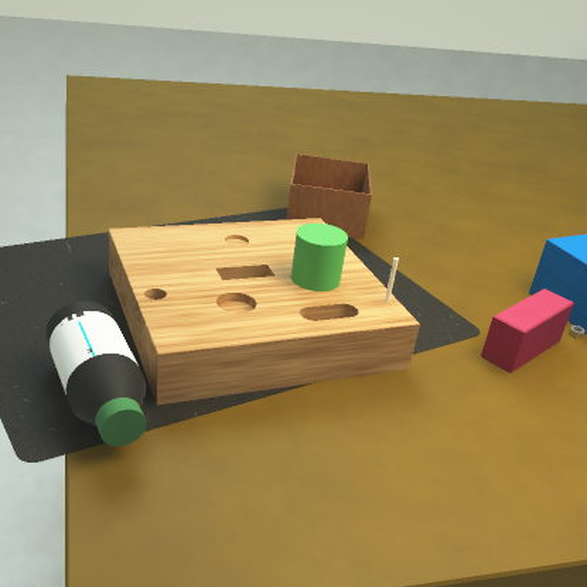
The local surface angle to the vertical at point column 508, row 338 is 0 deg.
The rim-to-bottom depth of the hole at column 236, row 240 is 0.4 centimetres.
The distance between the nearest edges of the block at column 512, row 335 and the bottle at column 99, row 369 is 29.9 centimetres.
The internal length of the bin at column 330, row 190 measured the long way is 9.9 centimetres.
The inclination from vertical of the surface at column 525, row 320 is 89 deg.
